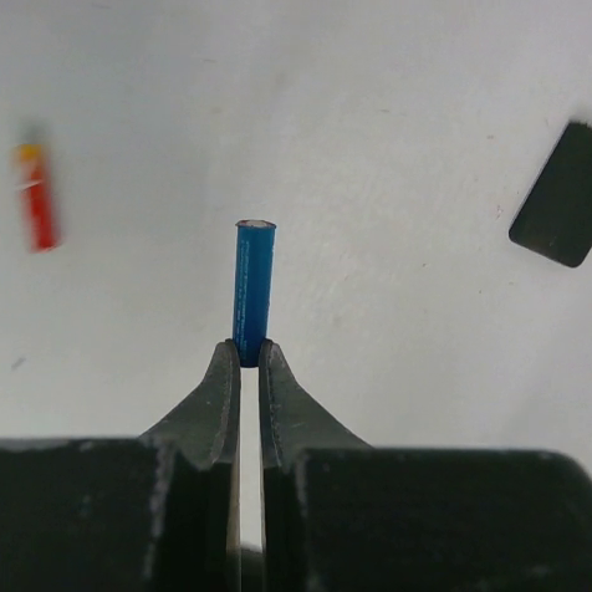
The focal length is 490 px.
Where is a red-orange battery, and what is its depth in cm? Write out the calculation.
Location: (35, 188)
Edge pixels: (26, 145), (47, 248)
Span in pixels = √((47 - 26)² + (248 - 145)²) = 105 px
True span ≈ 4.3 cm
Depth = focal length × true span / span in pixels = 490 × 4.3 / 105 = 20.1 cm
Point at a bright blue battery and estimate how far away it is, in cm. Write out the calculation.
Location: (256, 234)
Edge pixels: (235, 293), (269, 294)
Span in pixels = √((269 - 235)² + (294 - 293)²) = 34 px
True span ≈ 1.0 cm
Depth = focal length × true span / span in pixels = 490 × 1.0 / 34 = 14.4 cm
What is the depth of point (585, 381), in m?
0.250
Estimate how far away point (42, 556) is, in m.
0.029
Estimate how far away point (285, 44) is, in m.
0.197
